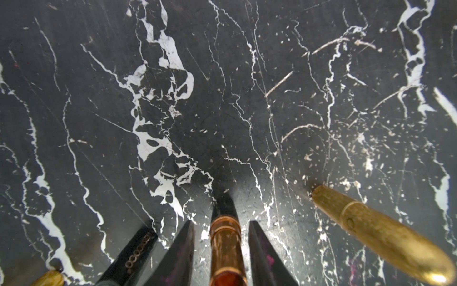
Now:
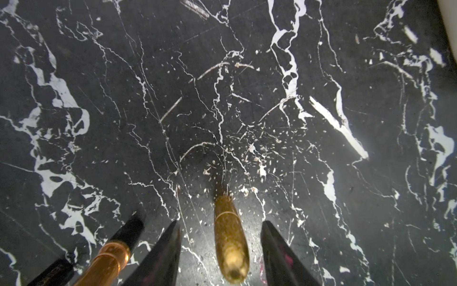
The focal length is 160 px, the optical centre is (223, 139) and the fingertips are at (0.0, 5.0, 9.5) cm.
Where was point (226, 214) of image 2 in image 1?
[361, 204]
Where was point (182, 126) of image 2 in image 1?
[289, 104]
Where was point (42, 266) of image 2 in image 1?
[128, 231]
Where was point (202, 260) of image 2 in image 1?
[290, 252]
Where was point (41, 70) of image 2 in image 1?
[151, 26]
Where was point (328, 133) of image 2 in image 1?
[449, 132]
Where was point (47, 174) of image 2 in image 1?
[145, 137]
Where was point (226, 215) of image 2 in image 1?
[362, 205]
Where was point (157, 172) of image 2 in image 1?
[255, 150]
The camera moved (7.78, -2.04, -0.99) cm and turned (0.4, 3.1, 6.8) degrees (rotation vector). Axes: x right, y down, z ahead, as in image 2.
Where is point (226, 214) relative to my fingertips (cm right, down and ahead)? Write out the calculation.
Same point in image 1: (361, 204)
Lens distortion: small
Corrected for the turn = (361, 204) rotated by (-0.4, -3.1, -6.8) degrees = (353, 187)
Shift in x = 353 - 226 = 127 px
Pixels from centre = 353 - 223 = 130 px
Depth = (focal length * move right - pixels from centre * move ahead) / shift = (160 * 7.78 - 130 * (-0.99)) / 127 = (1244.8 - (-128.7)) / 127 = 1373.5 / 127 = 10.8 cm
Right of the camera: about 0.2 cm
Down from the camera: about 4.8 cm
Offset = (right, down, depth) - fingertips = (0.2, 4.8, 10.8) - (0.0, 5.0, 9.5) = (0.2, -0.2, 1.3) cm
If I closed now, would that point be between the fingertips? maybe
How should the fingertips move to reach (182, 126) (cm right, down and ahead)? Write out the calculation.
Same point in image 1: (289, 104)
Lens distortion: small
Corrected for the turn = (289, 104) rotated by (-0.4, -3.1, -6.8) degrees = (275, 99)
Shift in x = 275 - 182 = 93 px
Pixels from centre = 275 - 223 = 52 px
Depth = (focal length * move right - pixels from centre * move ahead) / shift = (160 * 7.78 - 52 * (-0.99)) / 93 = (1244.8 - (-51.48)) / 93 = 1296.28 / 93 = 13.9 cm
Right of the camera = (x - centre x) * depth / focal length = (182 - 223) * 13.9 / 160 = -3.6 cm
Down from the camera = (y - centre y) * depth / focal length = (126 - 139) * 13.9 / 160 = -1.1 cm
Offset = (right, down, depth) - fingertips = (-3.6, -1.1, 13.9) - (0.0, 5.0, 9.5) = (-3.6, -6.1, 4.4) cm
If I closed now, would that point be between the fingertips? no
